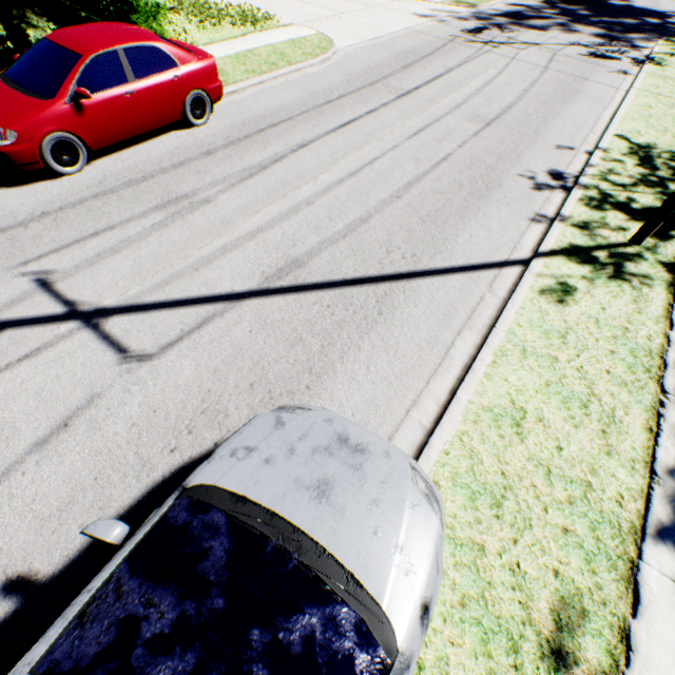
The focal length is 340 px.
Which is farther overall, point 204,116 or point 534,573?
point 204,116

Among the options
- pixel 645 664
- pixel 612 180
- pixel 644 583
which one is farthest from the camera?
pixel 612 180

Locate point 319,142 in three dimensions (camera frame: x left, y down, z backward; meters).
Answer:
(0.43, -4.52, -7.84)

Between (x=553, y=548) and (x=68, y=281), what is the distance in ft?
21.9

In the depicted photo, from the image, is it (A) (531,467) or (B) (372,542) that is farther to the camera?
(A) (531,467)

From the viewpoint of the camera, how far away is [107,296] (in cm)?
466

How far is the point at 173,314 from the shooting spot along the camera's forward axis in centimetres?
457

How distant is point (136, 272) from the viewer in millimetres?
4977

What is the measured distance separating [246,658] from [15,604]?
249cm

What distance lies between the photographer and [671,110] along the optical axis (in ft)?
35.3

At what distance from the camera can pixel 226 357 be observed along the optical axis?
424cm

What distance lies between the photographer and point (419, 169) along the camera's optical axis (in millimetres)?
7457

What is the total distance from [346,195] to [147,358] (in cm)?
465

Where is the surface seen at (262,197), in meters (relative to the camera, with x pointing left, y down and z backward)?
(1.42, -2.63, -6.36)

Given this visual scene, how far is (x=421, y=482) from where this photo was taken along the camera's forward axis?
9.14 ft

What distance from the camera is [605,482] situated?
3561 mm

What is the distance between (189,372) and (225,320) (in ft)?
2.88

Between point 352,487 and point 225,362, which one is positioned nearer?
point 352,487

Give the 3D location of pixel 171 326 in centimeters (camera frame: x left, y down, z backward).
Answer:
(219, -15, -445)

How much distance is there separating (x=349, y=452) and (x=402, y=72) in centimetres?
1315

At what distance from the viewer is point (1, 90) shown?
229 inches

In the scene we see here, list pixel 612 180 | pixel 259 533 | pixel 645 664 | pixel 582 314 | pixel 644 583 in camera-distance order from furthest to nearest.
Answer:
pixel 612 180, pixel 582 314, pixel 644 583, pixel 645 664, pixel 259 533

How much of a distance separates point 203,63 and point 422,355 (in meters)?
7.89
